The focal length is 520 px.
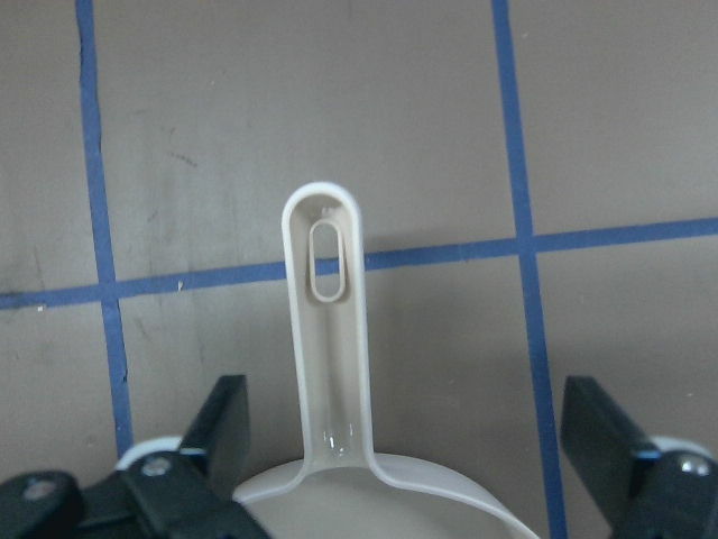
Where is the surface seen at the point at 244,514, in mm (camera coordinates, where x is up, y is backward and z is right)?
(-40, -85, -20)

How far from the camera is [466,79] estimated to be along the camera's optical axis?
29.4 centimetres

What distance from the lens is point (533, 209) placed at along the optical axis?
0.288 m

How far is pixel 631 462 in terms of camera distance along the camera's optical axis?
0.347 ft

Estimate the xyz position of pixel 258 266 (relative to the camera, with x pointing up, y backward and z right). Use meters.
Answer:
(0.001, -0.291, -0.059)

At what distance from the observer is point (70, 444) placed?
28.8 cm

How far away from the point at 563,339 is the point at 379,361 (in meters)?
0.101

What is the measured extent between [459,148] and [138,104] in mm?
185

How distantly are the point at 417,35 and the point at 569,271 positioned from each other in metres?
0.158

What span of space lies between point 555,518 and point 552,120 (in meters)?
0.217

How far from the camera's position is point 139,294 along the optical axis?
11.49 inches

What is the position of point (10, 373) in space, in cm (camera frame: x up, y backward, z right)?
(-5.9, -29.2, -19.9)

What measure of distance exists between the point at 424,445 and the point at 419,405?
0.021 meters

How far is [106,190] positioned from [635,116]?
0.302 meters

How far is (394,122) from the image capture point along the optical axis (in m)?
0.293

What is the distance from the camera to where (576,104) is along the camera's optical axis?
0.291 m

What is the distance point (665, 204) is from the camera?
0.286m

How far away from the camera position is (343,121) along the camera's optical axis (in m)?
0.294
